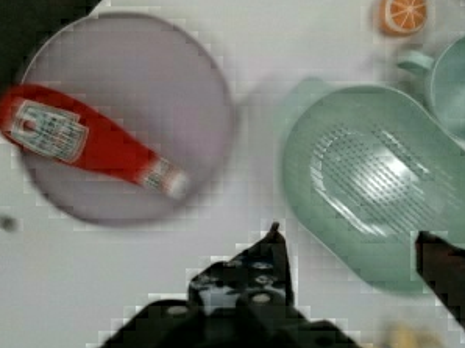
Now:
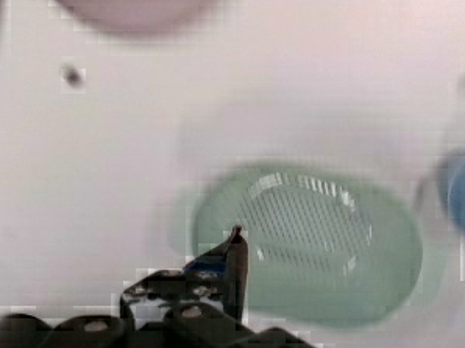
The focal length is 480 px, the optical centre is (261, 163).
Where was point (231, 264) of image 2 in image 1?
on the gripper
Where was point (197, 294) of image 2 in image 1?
on the gripper
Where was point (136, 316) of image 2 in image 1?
on the gripper
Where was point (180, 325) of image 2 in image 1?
on the gripper
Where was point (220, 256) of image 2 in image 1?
on the gripper
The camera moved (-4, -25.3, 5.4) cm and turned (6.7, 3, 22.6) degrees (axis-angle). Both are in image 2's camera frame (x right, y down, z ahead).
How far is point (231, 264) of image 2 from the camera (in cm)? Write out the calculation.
Match in image 1: it moves with the camera, so can't triangulate
Depth ≈ 13.1 cm
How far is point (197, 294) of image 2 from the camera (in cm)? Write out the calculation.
Match in image 1: it moves with the camera, so can't triangulate
Depth ≈ 11.4 cm
